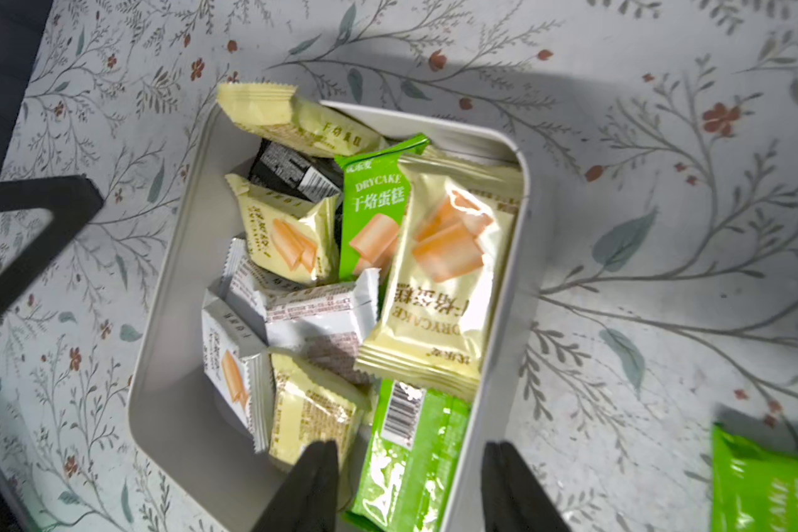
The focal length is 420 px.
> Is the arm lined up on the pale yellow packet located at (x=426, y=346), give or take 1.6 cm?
nope
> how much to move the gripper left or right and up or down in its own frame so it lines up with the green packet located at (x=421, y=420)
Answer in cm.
right: 0.2, down: 5.6
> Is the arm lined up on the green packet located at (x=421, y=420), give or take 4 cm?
nope
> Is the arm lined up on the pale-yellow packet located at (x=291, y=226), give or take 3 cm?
nope
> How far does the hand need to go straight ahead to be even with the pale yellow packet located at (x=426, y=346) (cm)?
6.5
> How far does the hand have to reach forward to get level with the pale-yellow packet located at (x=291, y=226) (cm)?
12.8
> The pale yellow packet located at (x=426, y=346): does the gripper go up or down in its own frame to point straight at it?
down
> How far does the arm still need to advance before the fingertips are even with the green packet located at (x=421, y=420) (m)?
0.058
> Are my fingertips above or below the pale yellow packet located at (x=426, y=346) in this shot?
below
